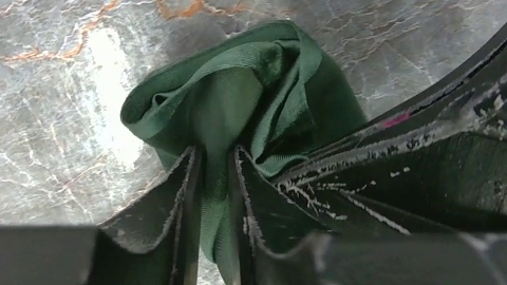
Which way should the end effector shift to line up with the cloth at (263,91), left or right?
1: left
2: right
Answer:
2: right
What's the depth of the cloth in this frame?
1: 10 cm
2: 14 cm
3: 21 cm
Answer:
2: 14 cm
